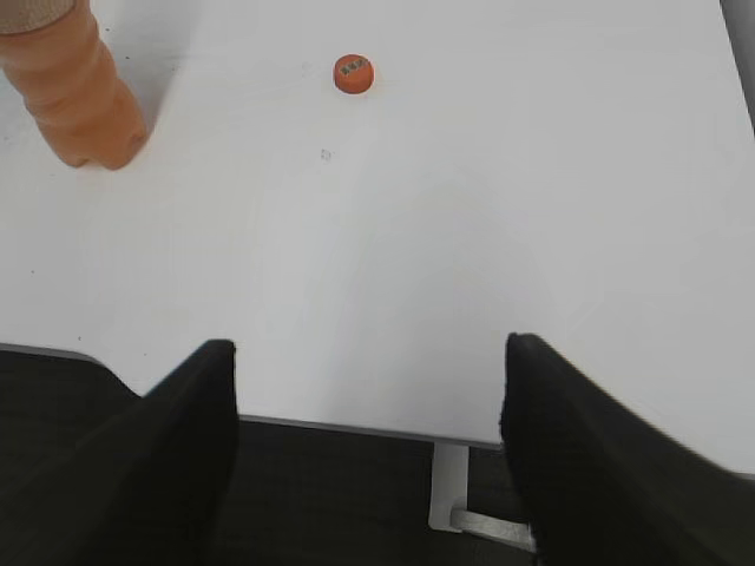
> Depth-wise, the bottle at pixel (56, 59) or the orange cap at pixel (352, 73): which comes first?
the bottle
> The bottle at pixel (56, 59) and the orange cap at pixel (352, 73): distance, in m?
Roughly 0.199 m.
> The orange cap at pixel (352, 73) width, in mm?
I'd put it at 30 mm.
